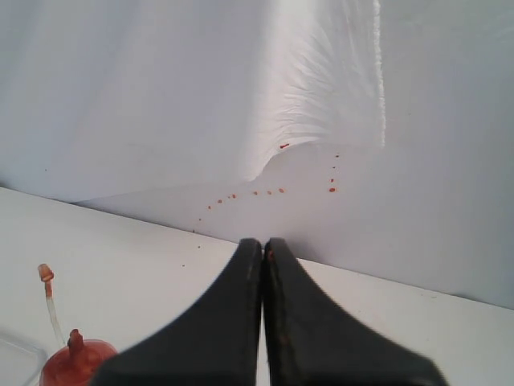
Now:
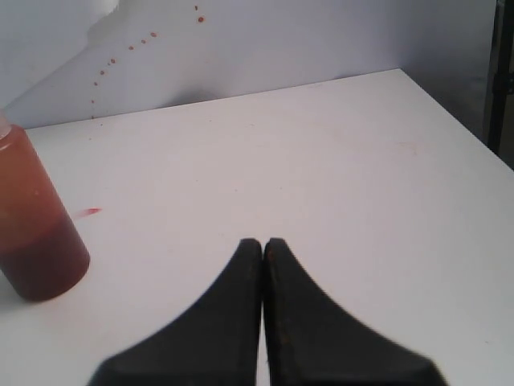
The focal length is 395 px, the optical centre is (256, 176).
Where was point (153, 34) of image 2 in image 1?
[281, 190]
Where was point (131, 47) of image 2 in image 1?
[255, 192]
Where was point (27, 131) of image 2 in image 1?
[132, 223]
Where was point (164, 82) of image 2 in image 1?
[272, 229]
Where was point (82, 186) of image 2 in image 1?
hidden
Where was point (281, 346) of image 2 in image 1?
on the gripper
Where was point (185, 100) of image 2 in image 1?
hidden
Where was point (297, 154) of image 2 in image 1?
out of view
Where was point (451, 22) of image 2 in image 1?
out of view
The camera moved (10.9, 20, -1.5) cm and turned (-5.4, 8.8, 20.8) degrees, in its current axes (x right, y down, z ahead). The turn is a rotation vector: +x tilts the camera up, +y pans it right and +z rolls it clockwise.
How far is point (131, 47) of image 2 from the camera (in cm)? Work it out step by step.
Match in image 1: (255, 192)
Lens distortion: small
With the camera's turn undone = (255, 192) rotated by (5.4, -8.8, -20.8) degrees = (194, 166)
Shift in y = 166 − 47 = 119 px
Pixels from centre = 166 − 176 = -10 px
Depth = (focal length × move down − pixels from centre × move ahead) / shift = (395 × 20 − (-10) × (-1.5)) / 119 = (7900 − 15) / 119 = 7885 / 119 = 66.3 cm
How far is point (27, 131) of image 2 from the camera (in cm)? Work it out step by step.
Match in image 1: (132, 223)
Lens distortion: small
With the camera's turn undone = (132, 223) rotated by (5.4, -8.8, -20.8) degrees = (85, 242)
Shift in y = 242 − 131 = 111 px
Pixels from centre = 242 − 176 = 66 px
Depth = (focal length × move down − pixels from centre × move ahead) / shift = (395 × 20 − 66 × (-1.5)) / 111 = (7900 − (-99)) / 111 = 7999 / 111 = 72.1 cm
